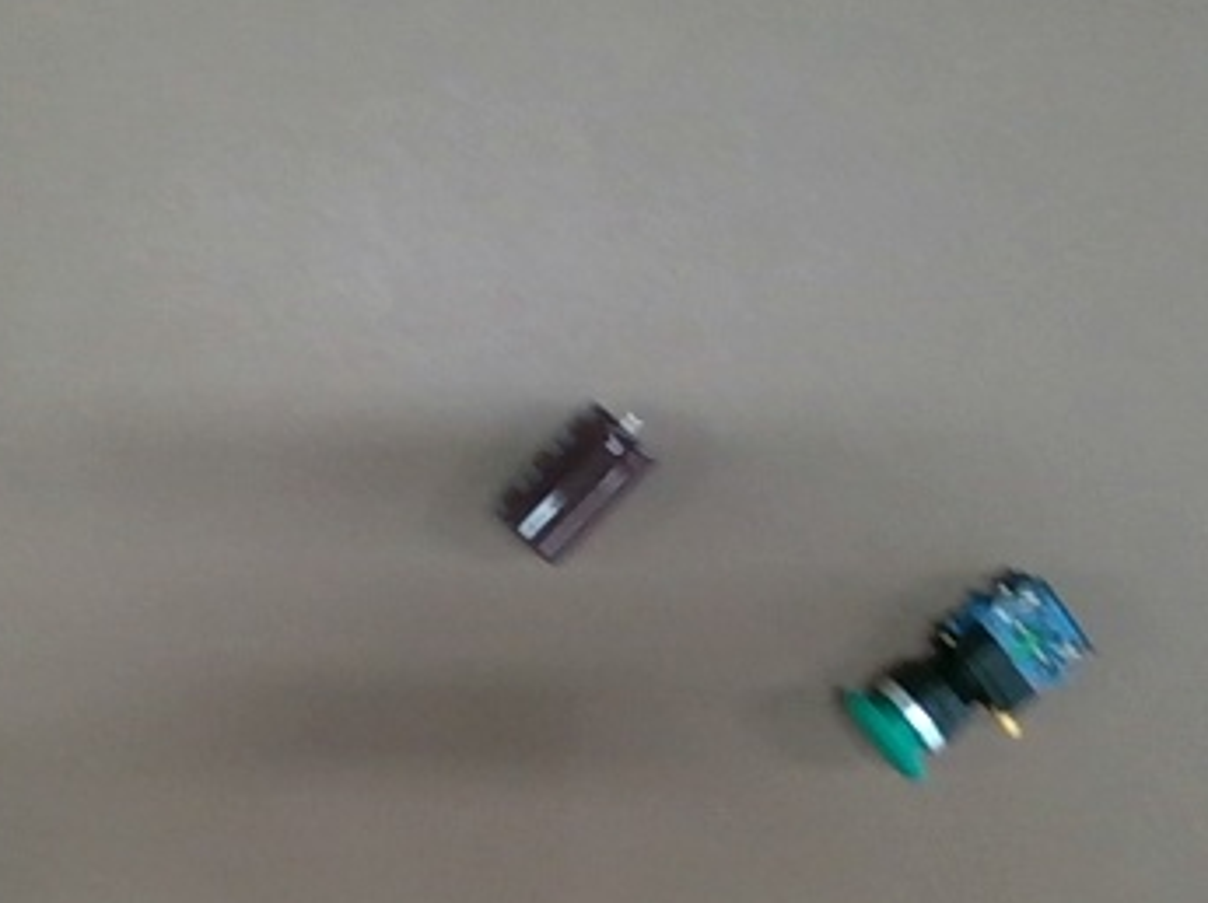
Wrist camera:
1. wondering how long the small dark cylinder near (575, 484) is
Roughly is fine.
57 mm
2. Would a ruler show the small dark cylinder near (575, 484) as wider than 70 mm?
no
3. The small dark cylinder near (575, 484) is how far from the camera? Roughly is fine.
456 mm
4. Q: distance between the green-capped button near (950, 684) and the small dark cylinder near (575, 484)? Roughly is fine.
148 mm
